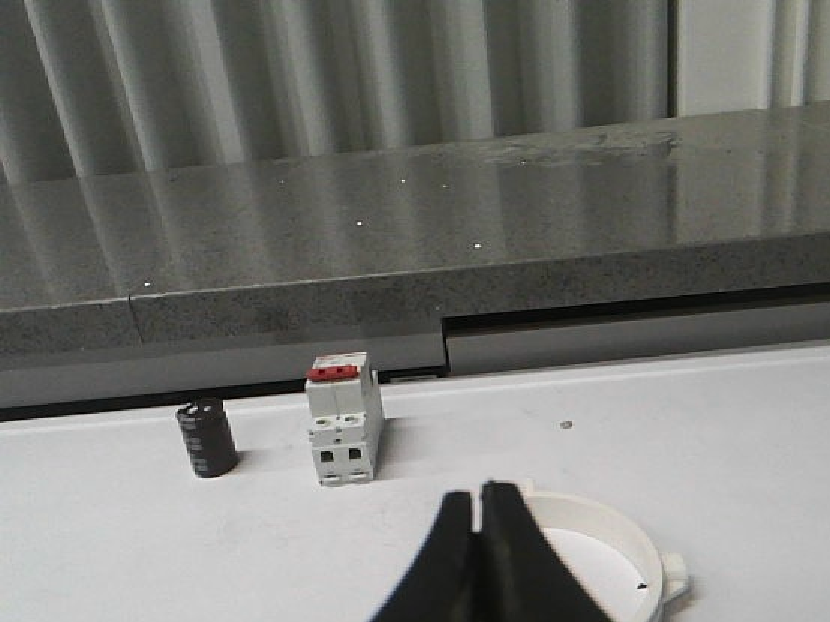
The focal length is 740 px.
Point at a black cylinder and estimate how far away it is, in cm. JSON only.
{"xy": [204, 426], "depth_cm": 48.6}
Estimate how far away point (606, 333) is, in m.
0.587
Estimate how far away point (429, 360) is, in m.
0.596
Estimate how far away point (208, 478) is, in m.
0.498
